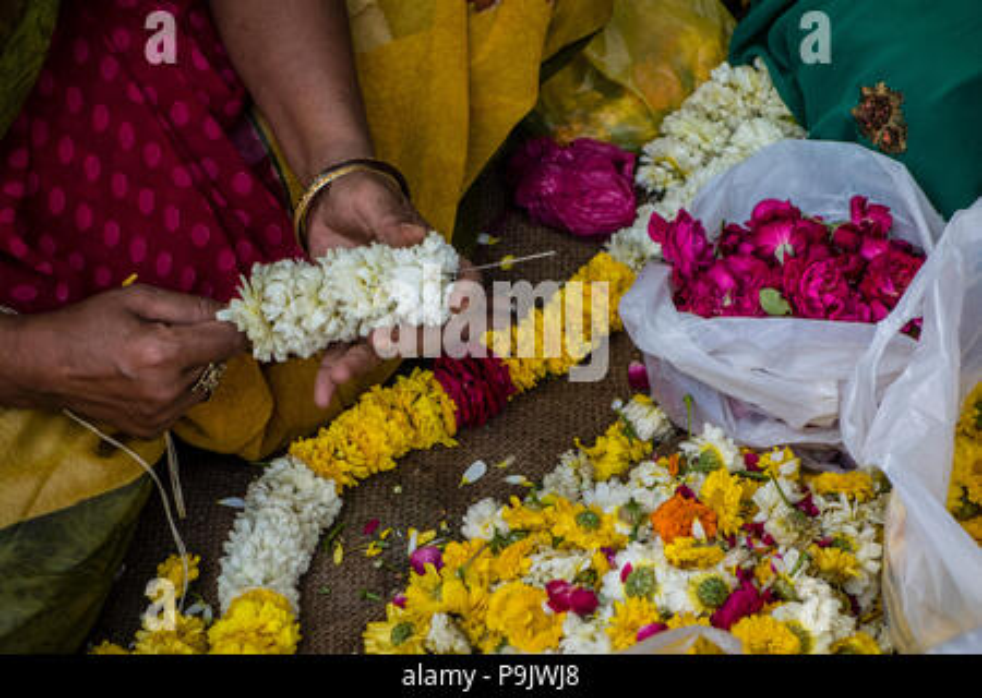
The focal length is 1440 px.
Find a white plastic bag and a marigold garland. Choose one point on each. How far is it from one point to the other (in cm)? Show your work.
White plastic bag: pixel (773, 350), depth ≈ 100.3 cm
Marigold garland: pixel (402, 435), depth ≈ 109.1 cm
Difference in the image plane ≈ 27.1 cm
Depth difference = 109.1 - 100.3 = 8.8 cm
Straight-line distance = √(difference in the image plane² + depth difference²) = √(27.1² + 8.8²) = 28.5 cm
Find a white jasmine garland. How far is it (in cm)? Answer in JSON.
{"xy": [343, 297], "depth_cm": 90.8}
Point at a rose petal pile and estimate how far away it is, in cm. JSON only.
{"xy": [788, 265], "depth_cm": 103.7}
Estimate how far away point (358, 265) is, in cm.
91.0
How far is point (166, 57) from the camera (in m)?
0.999
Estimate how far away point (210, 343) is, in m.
0.919
